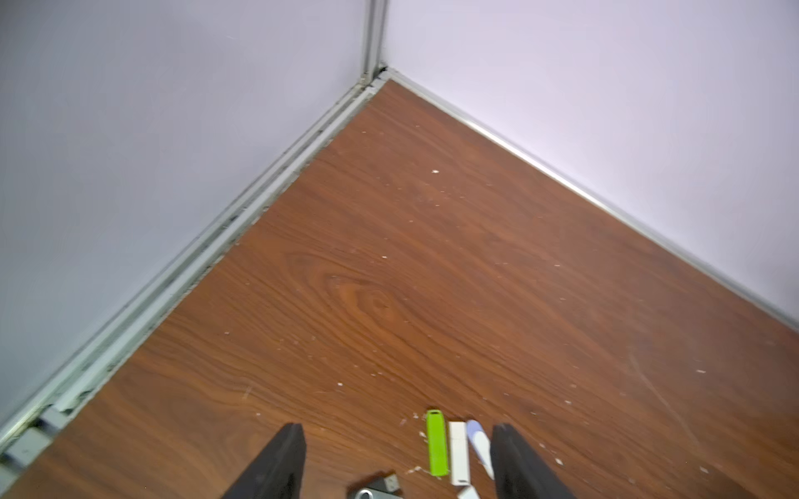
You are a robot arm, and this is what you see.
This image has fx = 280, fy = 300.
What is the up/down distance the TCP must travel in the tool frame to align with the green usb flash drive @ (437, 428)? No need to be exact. 20 centimetres down
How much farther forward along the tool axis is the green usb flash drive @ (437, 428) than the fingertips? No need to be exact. 13 centimetres
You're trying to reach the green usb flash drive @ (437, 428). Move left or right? right
